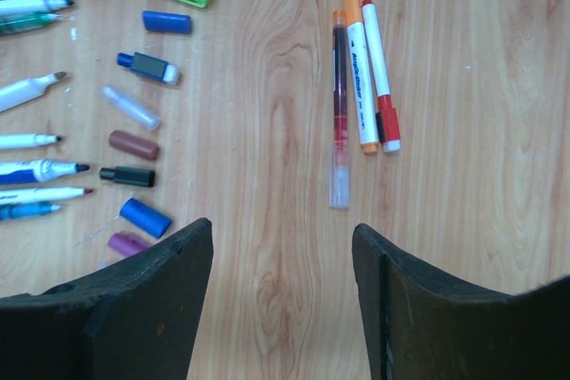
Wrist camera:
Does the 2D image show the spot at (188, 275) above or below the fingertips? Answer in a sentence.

In the 2D image, the spot at (188, 275) is below the fingertips.

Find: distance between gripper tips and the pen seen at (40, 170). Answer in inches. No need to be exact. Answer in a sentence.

The separation between the fingertips and the pen seen at (40, 170) measures 7 inches.

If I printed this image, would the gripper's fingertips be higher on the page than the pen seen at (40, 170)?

No.

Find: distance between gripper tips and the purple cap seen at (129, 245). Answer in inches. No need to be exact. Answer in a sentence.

The separation between the fingertips and the purple cap seen at (129, 245) measures 5 inches.

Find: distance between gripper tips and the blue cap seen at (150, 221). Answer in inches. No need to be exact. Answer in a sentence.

The separation between the fingertips and the blue cap seen at (150, 221) measures 5 inches.

